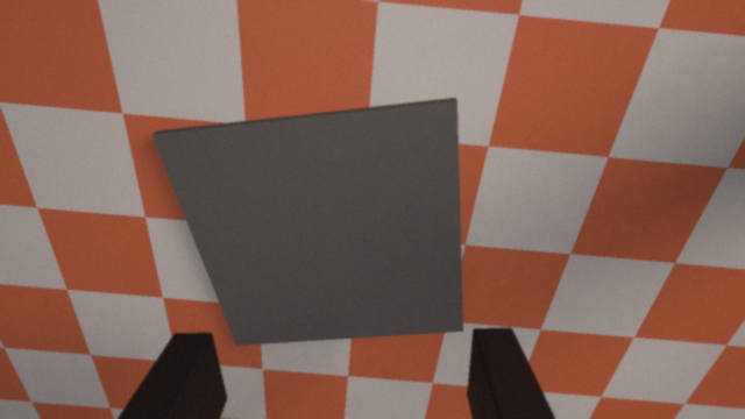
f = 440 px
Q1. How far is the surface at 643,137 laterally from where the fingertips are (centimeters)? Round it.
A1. 8 cm to the right.

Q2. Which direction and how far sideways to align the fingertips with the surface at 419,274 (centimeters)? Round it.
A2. 2 cm to the right.

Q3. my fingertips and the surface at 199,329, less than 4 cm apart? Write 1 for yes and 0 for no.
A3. 0

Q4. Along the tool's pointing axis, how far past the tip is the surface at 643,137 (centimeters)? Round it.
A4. 4 cm.

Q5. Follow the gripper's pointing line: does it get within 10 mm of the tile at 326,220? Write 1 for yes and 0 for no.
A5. 0

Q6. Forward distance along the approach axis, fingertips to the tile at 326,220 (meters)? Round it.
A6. 0.04 m.

